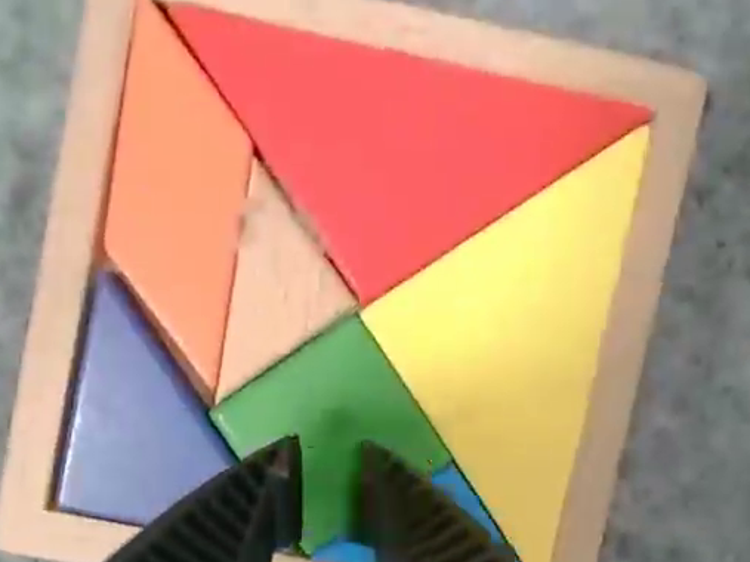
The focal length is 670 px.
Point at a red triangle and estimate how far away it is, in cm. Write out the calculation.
Position in the image: (411, 163)
Edges: (360, 297), (411, 57)
Apparent size = √((411 − 360)² + (297 − 57)²) = 245 px
True size ≈ 5.0 cm
Distance from the camera = focal length × true size / apparent size = 670 × 5.0 / 245 = 13.7 cm
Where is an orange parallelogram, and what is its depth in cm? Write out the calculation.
Position in the image: (167, 206)
Edges: (109, 189), (241, 208)
Apparent size = √((241 − 109)² + (208 − 189)²) = 133 px
True size ≈ 2.7 cm
Distance from the camera = focal length × true size / apparent size = 670 × 2.7 / 133 = 13.6 cm
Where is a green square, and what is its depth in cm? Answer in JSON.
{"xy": [338, 400], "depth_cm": 13.9}
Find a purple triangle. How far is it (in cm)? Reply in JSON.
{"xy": [138, 428], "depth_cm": 14.0}
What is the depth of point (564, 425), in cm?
14.1
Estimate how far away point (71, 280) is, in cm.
13.9
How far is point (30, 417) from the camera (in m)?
0.140
